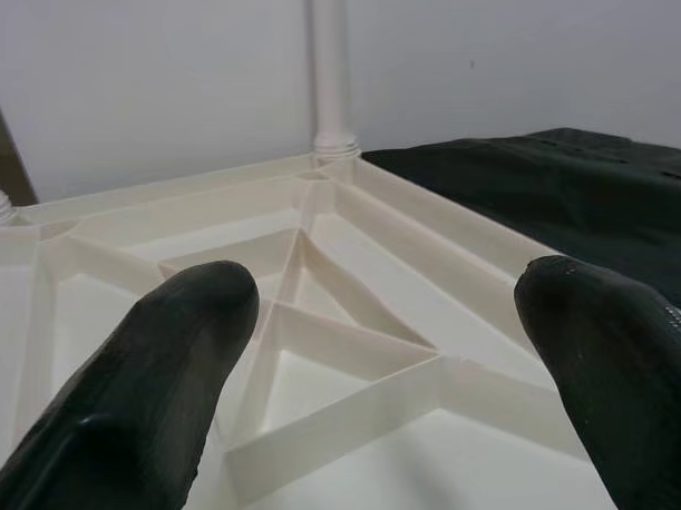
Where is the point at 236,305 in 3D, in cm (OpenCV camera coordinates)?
(-2.0, 1.0, 8.6)

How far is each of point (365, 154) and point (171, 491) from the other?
1.582 ft

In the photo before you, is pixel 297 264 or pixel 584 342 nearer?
pixel 584 342

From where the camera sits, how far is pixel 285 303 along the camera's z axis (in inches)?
9.85

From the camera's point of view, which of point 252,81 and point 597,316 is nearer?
point 597,316

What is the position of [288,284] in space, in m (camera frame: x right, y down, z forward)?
(-0.033, 0.019, 0.289)

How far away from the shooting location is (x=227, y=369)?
0.090 meters

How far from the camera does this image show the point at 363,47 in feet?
1.557

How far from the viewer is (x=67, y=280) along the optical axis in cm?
30.1

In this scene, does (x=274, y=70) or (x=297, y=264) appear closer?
(x=297, y=264)

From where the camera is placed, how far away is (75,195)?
0.428m

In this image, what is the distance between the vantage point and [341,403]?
18.1cm

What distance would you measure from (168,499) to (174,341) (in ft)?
0.074

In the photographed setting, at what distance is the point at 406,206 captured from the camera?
388 mm

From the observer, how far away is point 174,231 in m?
0.366

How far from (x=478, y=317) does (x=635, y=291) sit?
0.200 metres

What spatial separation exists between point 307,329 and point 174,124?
29.6cm
